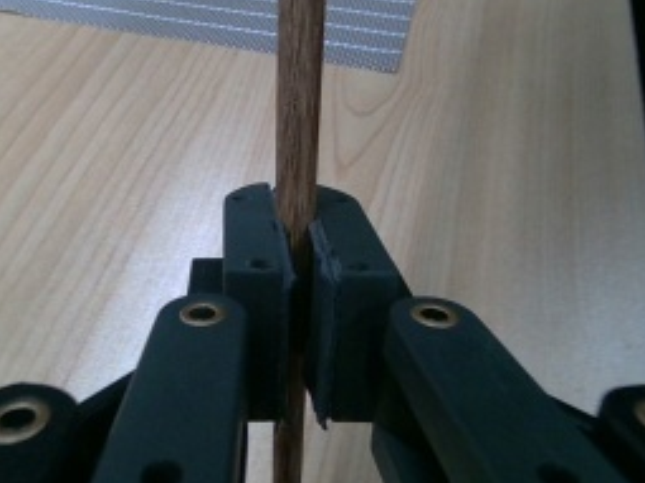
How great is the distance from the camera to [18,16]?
0.237m

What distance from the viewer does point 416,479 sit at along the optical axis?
0.243ft

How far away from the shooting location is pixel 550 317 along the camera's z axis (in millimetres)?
164

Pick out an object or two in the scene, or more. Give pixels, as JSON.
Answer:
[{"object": "thin brown wooden chopstick", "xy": [299, 77]}]

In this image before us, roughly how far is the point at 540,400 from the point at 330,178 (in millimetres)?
133

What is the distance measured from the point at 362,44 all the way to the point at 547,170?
90mm

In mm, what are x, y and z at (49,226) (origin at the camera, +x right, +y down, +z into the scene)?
(-90, -5, 172)

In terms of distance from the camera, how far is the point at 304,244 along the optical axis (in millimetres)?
95

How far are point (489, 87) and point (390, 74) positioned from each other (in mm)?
37

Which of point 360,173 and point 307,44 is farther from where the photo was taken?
point 360,173

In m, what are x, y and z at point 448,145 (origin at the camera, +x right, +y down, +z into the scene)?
(0.044, -0.034, 0.200)

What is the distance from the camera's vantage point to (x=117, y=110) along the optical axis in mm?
204

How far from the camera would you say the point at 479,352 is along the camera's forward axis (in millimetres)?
71

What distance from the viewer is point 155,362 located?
64 mm

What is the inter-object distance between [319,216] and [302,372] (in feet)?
0.090

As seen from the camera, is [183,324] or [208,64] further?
[208,64]

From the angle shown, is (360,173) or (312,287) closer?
(312,287)

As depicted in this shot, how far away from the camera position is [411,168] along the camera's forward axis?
0.635 feet
